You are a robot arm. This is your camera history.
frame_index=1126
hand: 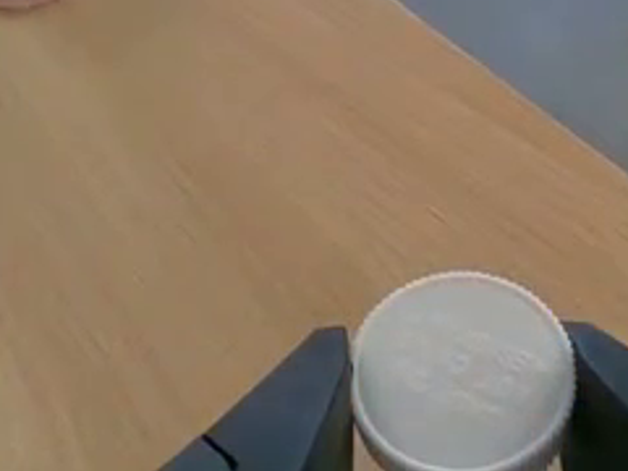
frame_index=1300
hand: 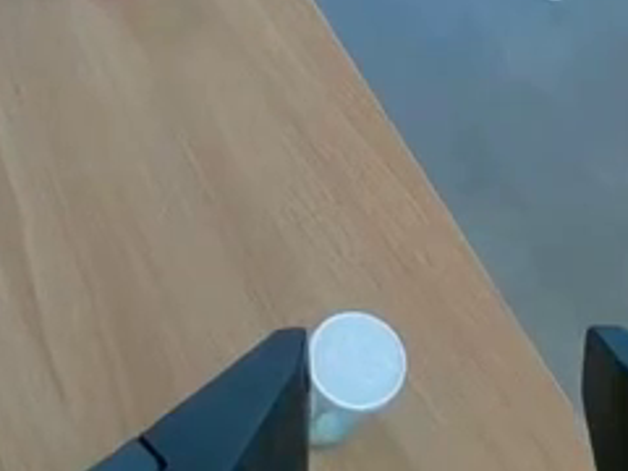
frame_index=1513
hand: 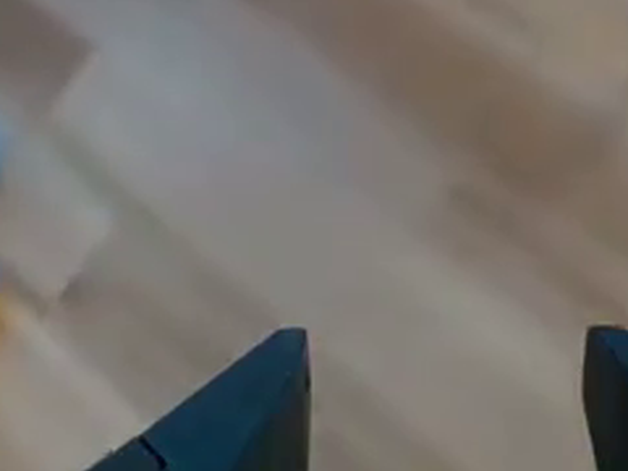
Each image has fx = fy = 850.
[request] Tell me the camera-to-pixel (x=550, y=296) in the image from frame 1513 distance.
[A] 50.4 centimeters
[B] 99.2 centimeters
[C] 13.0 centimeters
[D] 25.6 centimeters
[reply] [D]
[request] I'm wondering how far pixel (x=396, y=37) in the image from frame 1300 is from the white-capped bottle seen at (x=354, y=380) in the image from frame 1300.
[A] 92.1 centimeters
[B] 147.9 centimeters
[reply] [B]
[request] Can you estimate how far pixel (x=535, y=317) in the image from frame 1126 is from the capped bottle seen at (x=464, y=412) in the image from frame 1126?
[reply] 1.3 centimeters.
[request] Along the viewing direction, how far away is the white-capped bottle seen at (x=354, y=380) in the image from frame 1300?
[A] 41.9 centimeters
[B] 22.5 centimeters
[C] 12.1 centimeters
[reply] [B]
